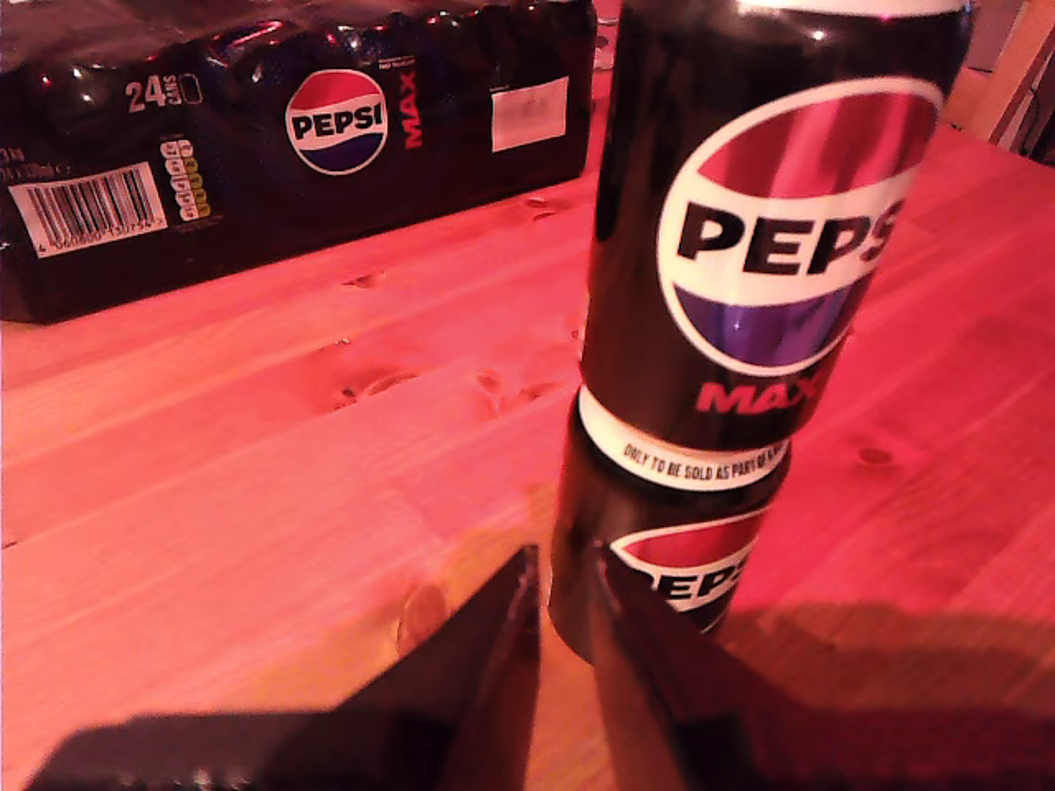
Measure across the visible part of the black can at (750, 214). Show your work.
Physical size ≈ 5.8 cm
Endpoints: (599, 195), (892, 232)
Size in the image = √((892 − 599)² + (232 − 195)²) = 295 px
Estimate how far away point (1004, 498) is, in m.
0.34
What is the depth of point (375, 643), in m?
0.27
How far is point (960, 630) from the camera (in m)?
0.29
